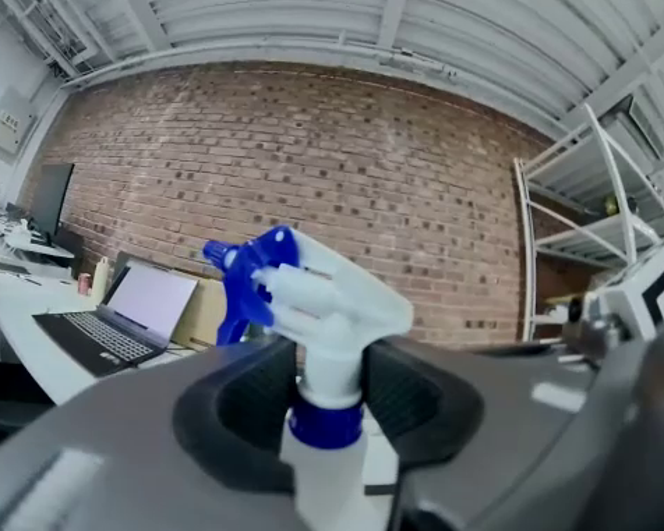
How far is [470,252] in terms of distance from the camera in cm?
99.4

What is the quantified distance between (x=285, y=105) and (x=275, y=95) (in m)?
0.11

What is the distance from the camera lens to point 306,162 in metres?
0.96

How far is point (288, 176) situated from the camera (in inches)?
37.16

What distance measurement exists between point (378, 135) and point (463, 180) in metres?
0.55

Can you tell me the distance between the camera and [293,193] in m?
0.94

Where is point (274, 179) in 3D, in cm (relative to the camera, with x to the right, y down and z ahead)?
(-28.1, -41.6, 93.6)

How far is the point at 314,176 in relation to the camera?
0.96m

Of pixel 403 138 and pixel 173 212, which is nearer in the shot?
pixel 173 212

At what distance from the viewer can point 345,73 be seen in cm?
104.1

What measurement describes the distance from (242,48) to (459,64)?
5.515ft

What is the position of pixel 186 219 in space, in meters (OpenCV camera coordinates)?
(-0.715, -0.206, 0.879)

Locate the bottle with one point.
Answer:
[325, 304]

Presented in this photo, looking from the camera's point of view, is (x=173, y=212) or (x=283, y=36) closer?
(x=173, y=212)

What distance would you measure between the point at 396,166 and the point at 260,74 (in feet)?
3.59

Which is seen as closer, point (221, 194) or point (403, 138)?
point (221, 194)

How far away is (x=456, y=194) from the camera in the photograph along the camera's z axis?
3.338 ft

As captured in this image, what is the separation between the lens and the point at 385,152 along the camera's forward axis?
1002mm
